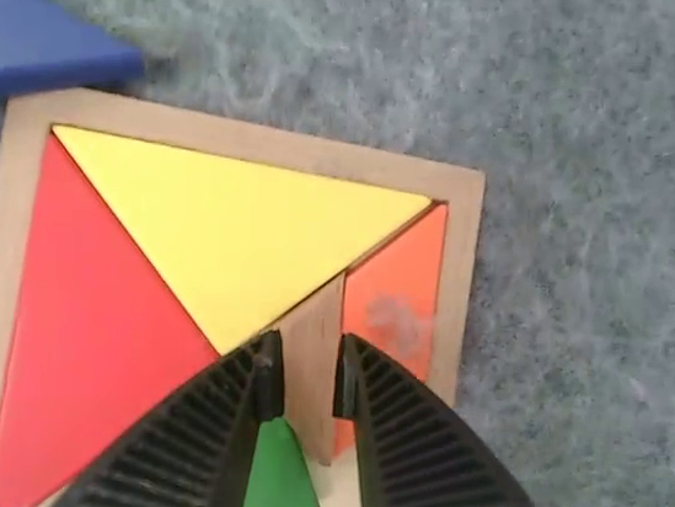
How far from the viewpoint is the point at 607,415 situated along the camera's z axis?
17.2 centimetres

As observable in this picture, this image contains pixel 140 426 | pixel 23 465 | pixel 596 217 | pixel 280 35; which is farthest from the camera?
pixel 596 217

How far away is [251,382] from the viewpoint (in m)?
0.108

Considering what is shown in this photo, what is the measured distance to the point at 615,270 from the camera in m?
0.174

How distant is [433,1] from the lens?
16.1 cm

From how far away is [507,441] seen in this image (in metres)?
0.165

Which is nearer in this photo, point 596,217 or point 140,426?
point 140,426

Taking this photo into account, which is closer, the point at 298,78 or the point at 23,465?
the point at 23,465

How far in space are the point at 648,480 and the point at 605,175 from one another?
3.68 inches

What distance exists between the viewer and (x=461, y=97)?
0.163m

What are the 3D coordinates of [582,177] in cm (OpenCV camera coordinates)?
(7.3, -2.3, 17.2)

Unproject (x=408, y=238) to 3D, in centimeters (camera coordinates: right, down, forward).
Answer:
(2.0, -0.4, 15.5)

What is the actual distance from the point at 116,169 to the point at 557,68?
0.129 m

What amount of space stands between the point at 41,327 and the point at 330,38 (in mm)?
106

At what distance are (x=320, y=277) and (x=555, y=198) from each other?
76mm

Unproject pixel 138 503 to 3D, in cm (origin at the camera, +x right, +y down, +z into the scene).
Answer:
(-2.8, 3.6, 7.9)

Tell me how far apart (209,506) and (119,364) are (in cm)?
6.7

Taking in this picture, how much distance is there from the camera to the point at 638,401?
0.572ft

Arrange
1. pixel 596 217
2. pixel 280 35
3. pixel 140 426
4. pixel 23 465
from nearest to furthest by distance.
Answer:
pixel 140 426 → pixel 23 465 → pixel 280 35 → pixel 596 217

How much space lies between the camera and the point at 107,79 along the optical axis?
0.445ft

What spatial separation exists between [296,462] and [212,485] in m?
0.066

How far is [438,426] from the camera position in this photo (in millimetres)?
97

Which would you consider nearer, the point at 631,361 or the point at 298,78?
the point at 298,78
